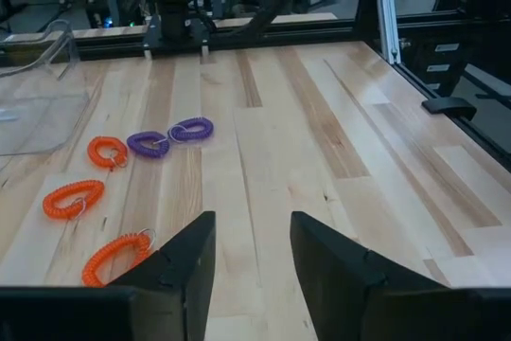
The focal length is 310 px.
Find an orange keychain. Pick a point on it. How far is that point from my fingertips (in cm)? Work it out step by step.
Where the fingertips would meet: at (255, 226), depth ≈ 11.0 cm
Orange keychain: at (102, 141), depth ≈ 38.3 cm
Ahead = object depth − fingertip depth = 38.3 − 11.0 = 27.3 cm
Right of the fingertips ≈ -16.6 cm
Down from the fingertips ≈ -5.9 cm
Distance = √(ahead² + right² + down²) = √(27.3² + (-16.6)² + (-5.9)²) = 32.5 cm
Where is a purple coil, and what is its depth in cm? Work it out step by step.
Location: (148, 136)
Opposite edges: (128, 144), (168, 144)
Apparent span = 168 − 128 = 40 px
True span ≈ 5.0 cm
Distance from the camera = focal length × true span / apparent span = 310 × 5.0 / 40 = 38.8 cm
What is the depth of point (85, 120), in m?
0.439
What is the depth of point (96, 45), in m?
0.615
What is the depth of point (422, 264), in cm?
25.2
